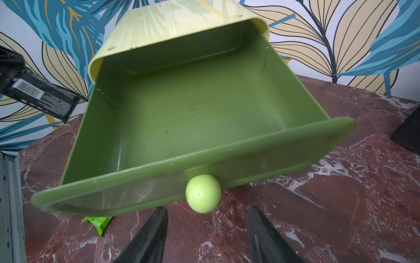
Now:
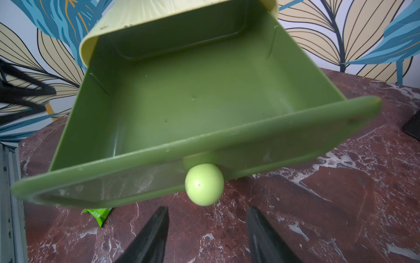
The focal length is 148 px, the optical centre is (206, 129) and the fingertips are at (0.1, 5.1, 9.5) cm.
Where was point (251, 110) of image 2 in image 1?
[245, 123]
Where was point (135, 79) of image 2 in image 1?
[137, 92]
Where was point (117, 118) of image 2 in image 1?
[121, 131]
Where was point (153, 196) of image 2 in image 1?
[154, 205]
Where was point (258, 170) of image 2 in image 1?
[252, 180]
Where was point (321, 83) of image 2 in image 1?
[307, 102]
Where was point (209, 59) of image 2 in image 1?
[208, 75]
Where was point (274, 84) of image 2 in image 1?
[266, 99]
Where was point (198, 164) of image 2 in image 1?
[198, 175]
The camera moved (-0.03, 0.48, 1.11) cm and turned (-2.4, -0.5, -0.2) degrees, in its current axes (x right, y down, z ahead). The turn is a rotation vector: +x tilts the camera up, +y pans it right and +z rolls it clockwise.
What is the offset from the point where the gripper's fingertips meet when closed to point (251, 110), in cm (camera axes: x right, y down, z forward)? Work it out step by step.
Match in image 1: (245, 123)
Lens distortion: small
Corrected for the turn = (245, 123) rotated by (2.4, 0.5, 0.2) degrees = (247, 117)
Shift in y = 117 - 110 = 7 px, too small to triangulate
Depth ≈ 14.0 cm
Right of the camera = (x - centre x) · depth / focal length = (251 - 206) · 14.0 / 148 = 4.3 cm
Down from the camera = (y - centre y) · depth / focal length = (110 - 129) · 14.0 / 148 = -1.8 cm
From the fingertips = (right, down, depth) - fingertips = (4.3, -1.8, 14.0) - (0.1, 5.1, 9.5) = (4.2, -6.9, 4.5) cm
If I closed now, would that point be between the fingertips? no
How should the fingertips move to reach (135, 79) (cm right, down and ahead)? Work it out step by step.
Match in image 1: (137, 92)
Lens distortion: small
Corrected for the turn = (137, 92) rotated by (2.4, 0.5, 0.2) degrees = (138, 85)
Shift in y = 85 - 79 = 6 px, too small to triangulate
Depth ≈ 18.9 cm
Right of the camera ≈ -9.1 cm
Down from the camera ≈ -6.0 cm
From the fingertips = (right, down, depth) - fingertips = (-9.1, -6.0, 18.9) - (0.1, 5.1, 9.5) = (-9.2, -11.1, 9.4) cm
If I closed now, would that point be between the fingertips? no
